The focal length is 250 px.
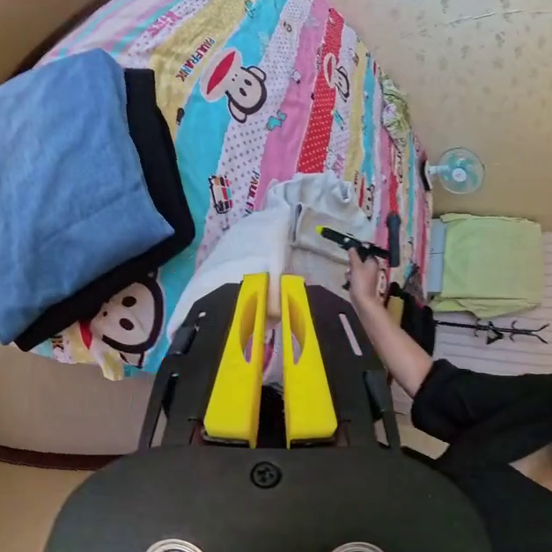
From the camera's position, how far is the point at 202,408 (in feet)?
0.21

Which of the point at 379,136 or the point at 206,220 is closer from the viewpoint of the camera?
the point at 206,220

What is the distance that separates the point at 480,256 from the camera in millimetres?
1944

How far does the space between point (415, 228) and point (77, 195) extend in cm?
155.8

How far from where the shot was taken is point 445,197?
2.00 meters

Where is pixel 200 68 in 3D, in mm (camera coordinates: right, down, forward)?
(-149, -407, 371)

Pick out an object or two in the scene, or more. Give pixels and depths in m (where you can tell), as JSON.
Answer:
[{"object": "small fan", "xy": [460, 170], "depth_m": 1.282}, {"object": "folded blue blanket", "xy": [44, 186]}, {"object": "bunched shirt", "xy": [309, 211], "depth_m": 0.572}, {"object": "person", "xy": [547, 449]}]

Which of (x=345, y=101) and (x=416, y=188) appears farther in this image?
(x=416, y=188)

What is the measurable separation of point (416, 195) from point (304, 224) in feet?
3.94

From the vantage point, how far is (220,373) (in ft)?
0.24

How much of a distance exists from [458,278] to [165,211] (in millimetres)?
2605

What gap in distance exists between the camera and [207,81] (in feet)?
1.28

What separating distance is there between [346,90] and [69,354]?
1.10 meters

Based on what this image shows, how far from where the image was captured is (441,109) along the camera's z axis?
3.728 feet

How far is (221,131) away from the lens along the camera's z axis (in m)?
0.42

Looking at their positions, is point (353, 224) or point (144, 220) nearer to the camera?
point (144, 220)

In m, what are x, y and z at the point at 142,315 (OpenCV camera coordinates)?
(-0.202, 0.059, 0.339)

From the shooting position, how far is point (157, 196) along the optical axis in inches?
11.44
